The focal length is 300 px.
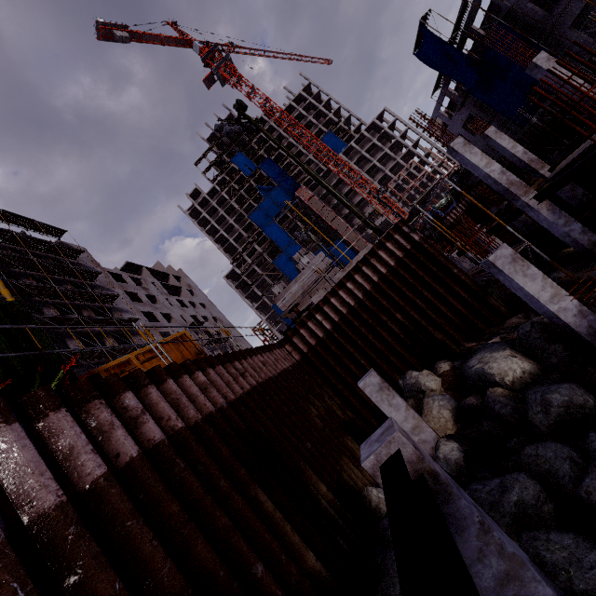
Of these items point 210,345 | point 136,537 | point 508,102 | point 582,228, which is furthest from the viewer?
point 210,345

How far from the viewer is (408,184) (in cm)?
7662

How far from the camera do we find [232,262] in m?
77.5

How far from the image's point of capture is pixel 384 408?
8.29m

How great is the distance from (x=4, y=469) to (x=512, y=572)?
5151 mm

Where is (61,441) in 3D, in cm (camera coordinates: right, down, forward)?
(-251, 153, 317)

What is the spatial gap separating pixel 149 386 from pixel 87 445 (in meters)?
1.52

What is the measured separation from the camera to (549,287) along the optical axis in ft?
25.6

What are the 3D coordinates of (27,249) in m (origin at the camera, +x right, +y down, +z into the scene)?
(-29.08, -5.26, 32.03)

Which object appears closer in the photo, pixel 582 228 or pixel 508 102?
pixel 582 228

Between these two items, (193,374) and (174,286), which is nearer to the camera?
(193,374)

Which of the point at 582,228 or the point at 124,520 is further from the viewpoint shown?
the point at 582,228

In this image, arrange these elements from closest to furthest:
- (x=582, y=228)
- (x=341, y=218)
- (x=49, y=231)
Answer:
1. (x=582, y=228)
2. (x=49, y=231)
3. (x=341, y=218)

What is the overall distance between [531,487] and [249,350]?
746 centimetres

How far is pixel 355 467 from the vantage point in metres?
9.13

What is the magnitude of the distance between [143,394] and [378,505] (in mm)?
6488

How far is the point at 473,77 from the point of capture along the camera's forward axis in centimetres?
3150

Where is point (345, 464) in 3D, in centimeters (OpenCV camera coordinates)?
(133, 471, 844)

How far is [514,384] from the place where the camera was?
828cm

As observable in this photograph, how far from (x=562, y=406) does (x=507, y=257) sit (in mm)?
3806

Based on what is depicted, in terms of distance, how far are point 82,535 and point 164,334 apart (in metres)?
43.9

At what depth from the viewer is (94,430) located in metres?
3.61

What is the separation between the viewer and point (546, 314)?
8.09 meters
